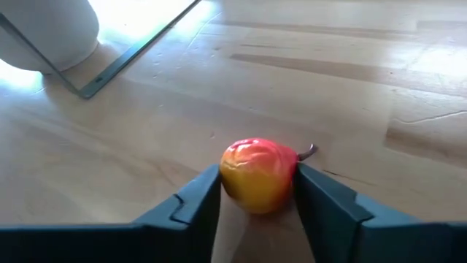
Q1. Would the orange-red fruit at (x=258, y=161) go between two walls 1 centimeter apart?
Options: No | Yes
A1. No

Q2. Range to the orange-red fruit at (x=258, y=161)?
Options: 6 centimeters | 9 centimeters
A2. 9 centimeters

